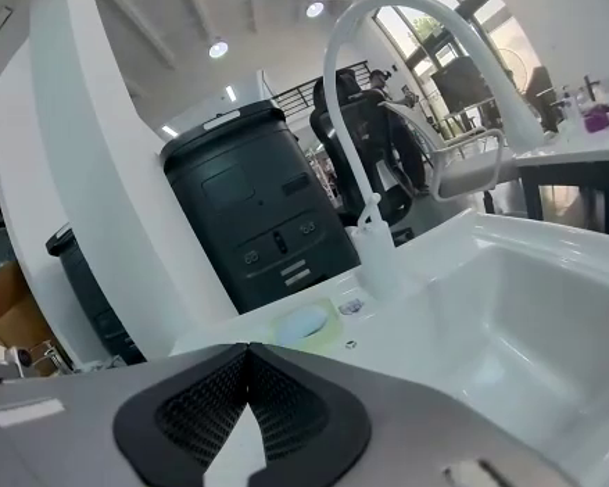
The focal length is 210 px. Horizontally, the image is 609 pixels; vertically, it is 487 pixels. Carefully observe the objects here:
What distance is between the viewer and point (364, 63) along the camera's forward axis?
15.297ft

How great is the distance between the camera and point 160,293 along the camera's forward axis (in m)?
0.380

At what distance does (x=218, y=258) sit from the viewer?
0.668m

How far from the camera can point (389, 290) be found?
320mm

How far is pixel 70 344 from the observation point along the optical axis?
23.54 inches

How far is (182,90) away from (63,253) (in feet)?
16.872

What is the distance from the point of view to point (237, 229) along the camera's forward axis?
676 mm

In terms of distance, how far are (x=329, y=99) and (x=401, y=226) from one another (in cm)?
147.9

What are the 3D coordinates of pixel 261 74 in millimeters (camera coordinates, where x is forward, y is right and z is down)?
(4348, -856, -4242)

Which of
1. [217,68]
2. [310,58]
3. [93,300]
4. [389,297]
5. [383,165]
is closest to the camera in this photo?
[389,297]

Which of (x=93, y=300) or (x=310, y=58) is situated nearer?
(x=93, y=300)

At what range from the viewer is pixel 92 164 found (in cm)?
29.7

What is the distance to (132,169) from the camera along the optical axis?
0.375 meters

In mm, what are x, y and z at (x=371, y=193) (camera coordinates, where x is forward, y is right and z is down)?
(299, 95, -70)

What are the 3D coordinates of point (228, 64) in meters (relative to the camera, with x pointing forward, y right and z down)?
(3.906, -1.585, -4.348)

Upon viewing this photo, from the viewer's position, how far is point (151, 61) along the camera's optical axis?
9.819ft

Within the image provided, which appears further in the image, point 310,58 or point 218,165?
point 310,58

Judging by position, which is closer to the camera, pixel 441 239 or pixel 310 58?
pixel 441 239

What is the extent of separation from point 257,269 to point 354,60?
22.004 ft

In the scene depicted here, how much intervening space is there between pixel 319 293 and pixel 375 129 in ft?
3.241

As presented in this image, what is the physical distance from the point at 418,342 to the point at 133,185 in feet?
2.091

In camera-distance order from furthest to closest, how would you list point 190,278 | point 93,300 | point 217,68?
1. point 217,68
2. point 93,300
3. point 190,278

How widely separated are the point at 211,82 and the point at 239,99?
800 millimetres
